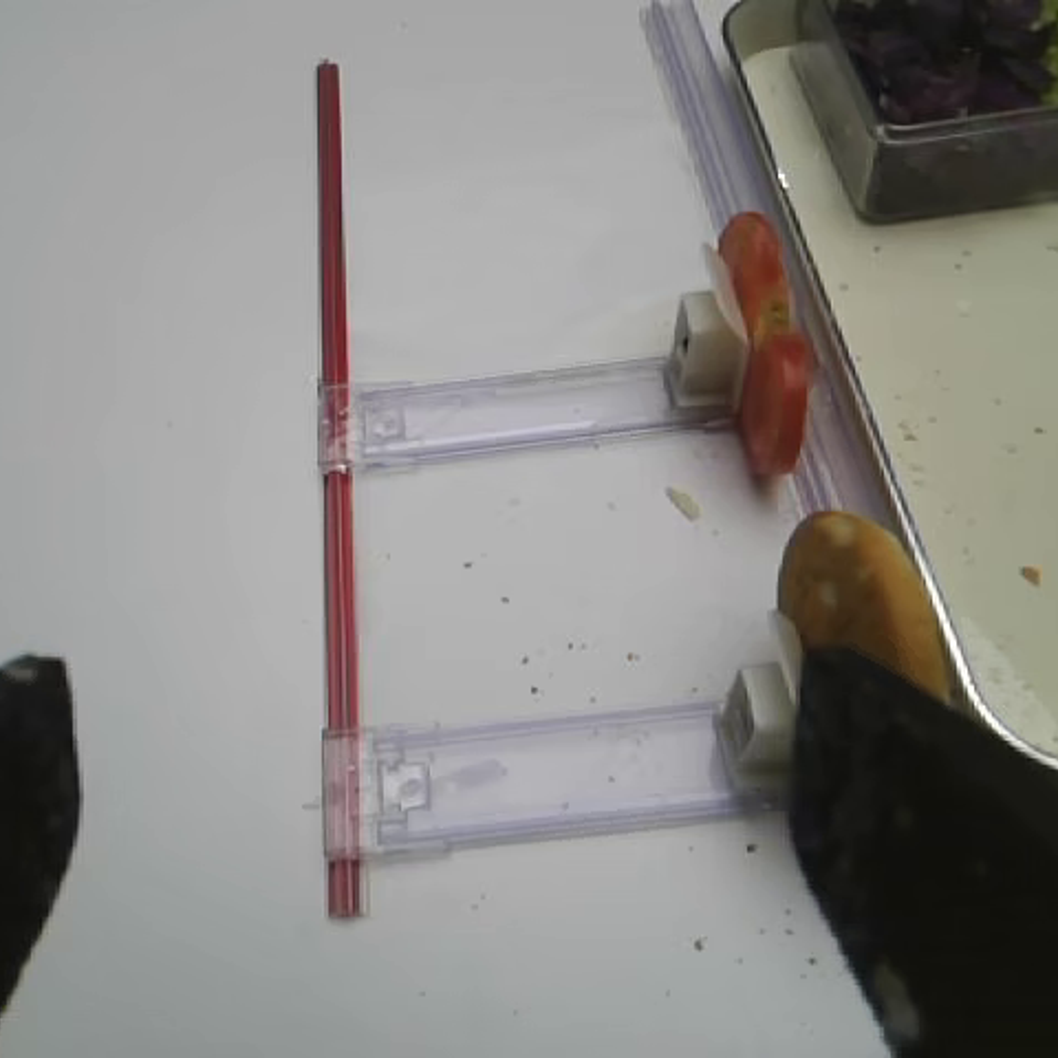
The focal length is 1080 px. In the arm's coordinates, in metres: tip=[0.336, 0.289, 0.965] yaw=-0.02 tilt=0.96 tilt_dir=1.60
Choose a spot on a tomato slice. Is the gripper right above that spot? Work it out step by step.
Tomato slice: pixel (781, 364)
Where the gripper would land: (481, 1003)
Gap right in the image ≈ 0.100 m
Gap up in the image ≈ 0.170 m
Image right, in the arm's axes = (cos(yaw), sin(yaw)) = (cos(-0.02), sin(-0.02)) = (1.000, -0.020)
Image up, in the arm's axes = (-sin(yaw), cos(yaw)) = (0.020, 1.000)
Move = gap right × image right + gap up × image up = 0.100 × (1.000, -0.020) + 0.170 × (0.020, 1.000) = (0.103, 0.168) m
New position = tip + move = (0.336, 0.289) + (0.103, 0.168) = (0.439, 0.457) m
Distance to move = √(0.103² + 0.168²) = 0.197 m
Lined up (within 0.02 m)? 0.197 ≥ 0.02, so no
